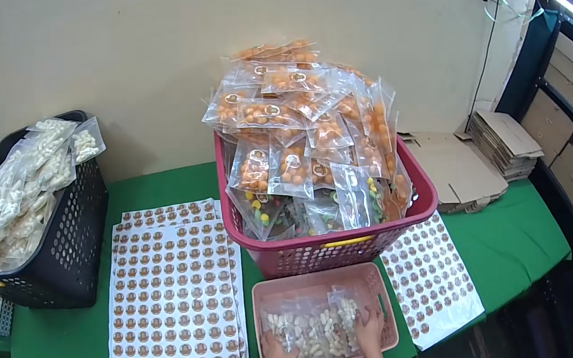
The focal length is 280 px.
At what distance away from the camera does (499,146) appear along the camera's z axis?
980 mm

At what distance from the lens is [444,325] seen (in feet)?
2.053

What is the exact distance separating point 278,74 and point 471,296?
86.5 cm

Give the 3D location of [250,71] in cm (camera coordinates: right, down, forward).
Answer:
(-8.6, -27.4, 66.4)

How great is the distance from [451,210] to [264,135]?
0.729m

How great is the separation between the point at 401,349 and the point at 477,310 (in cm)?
32.8

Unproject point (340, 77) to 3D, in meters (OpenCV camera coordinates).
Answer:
(0.139, -0.255, 0.654)

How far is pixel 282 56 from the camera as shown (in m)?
0.672

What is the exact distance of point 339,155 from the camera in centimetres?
58.1

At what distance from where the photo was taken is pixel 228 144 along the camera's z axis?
25.33 inches

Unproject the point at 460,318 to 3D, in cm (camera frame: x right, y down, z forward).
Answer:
(53.8, 39.6, 63.8)

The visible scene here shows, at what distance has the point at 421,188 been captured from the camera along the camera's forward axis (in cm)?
55.5

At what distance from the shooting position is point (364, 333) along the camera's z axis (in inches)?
19.83

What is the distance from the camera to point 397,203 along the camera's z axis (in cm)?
58.4

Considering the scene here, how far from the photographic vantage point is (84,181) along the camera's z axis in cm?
60.1
